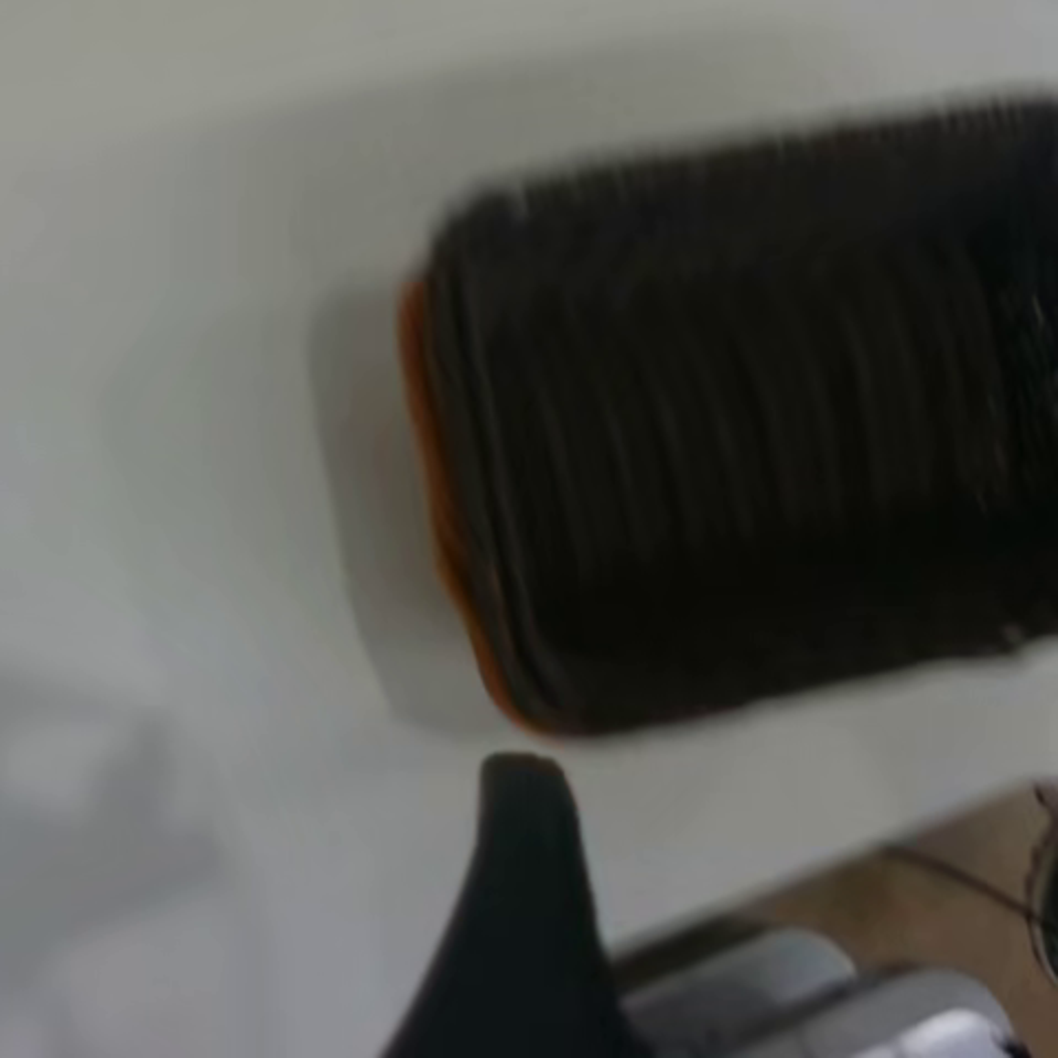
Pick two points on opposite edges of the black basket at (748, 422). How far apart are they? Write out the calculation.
Physical size ≈ 21.3 cm
Opposite edges: (717, 147), (802, 687)
Size in pixels = sqrt((802 - 717)^2 + (687 - 147)^2) = 547 px
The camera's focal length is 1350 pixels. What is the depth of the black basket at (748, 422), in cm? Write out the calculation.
Depth = focal length * physical size / size in pixels = 1350 * 21.3 / 547 = 52.6 cm
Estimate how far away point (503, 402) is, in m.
0.519
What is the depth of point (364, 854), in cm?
56.6
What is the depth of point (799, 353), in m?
0.547
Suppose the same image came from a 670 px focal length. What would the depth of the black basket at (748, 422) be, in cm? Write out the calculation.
Depth = focal length * physical size / size in pixels = 670 * 21.3 / 547 = 26.1 cm
